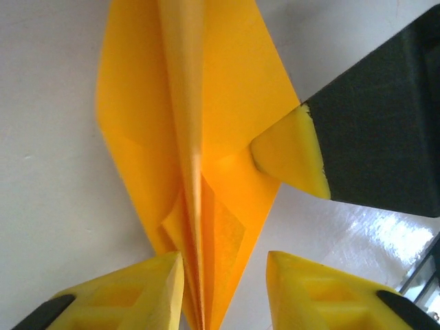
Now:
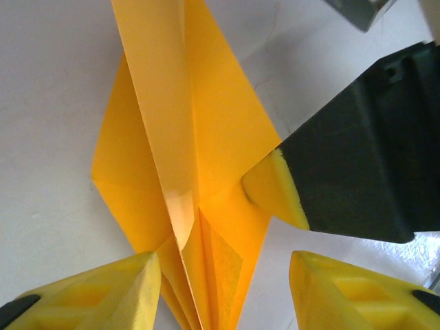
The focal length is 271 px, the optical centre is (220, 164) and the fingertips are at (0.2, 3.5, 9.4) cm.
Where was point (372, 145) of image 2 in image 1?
[416, 104]
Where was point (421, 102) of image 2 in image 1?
out of view
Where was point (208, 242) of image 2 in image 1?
[208, 210]
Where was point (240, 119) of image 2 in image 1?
[257, 77]
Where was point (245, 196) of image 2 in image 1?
[253, 161]
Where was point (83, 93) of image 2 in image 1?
[89, 25]
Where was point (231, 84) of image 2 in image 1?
[252, 38]
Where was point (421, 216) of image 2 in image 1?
out of view
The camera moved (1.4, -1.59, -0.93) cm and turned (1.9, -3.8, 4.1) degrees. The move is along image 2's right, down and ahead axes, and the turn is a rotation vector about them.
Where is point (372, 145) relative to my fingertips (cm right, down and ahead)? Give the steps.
Same point in image 1: (416, 104)
Lens distortion: small
Corrected for the turn = (416, 104) rotated by (-1.9, 3.8, -4.1) degrees = (438, 95)
Parallax in x = 438 - 372 = 66 px
Pixels from centre = 438 - 220 = 218 px
Depth = (focal length * move right - pixels from centre * move ahead) / parallax = (271 * 1.4 - 218 * (-0.93)) / 66 = (379.4 - (-202.74)) / 66 = 582.14 / 66 = 8.8 cm
Right of the camera = (x - centre x) * depth / focal length = (372 - 220) * 8.8 / 271 = 4.9 cm
Down from the camera = (y - centre y) * depth / focal length = (145 - 164) * 8.8 / 271 = -0.6 cm
From the fingertips = (right, down, depth) - fingertips = (4.9, -0.6, 8.8) - (0.2, 3.5, 9.4) = (4.7, -4.1, -0.6) cm
If I closed now, would that point be between the fingertips? no
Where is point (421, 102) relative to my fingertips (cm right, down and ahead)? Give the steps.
Same point in image 1: out of view, so can't triangulate
Estimated depth: about 8.5 cm
Right of the camera = (x - centre x) * depth / focal length = (421 - 220) * 8.5 / 271 = 6.3 cm
Down from the camera = (y - centre y) * depth / focal length = (102 - 164) * 8.5 / 271 = -1.9 cm
From the fingertips = (right, down, depth) - fingertips = (6.3, -1.9, 8.5) - (0.2, 3.5, 9.4) = (6.1, -5.4, -0.9) cm
If I closed now, would that point be between the fingertips? no
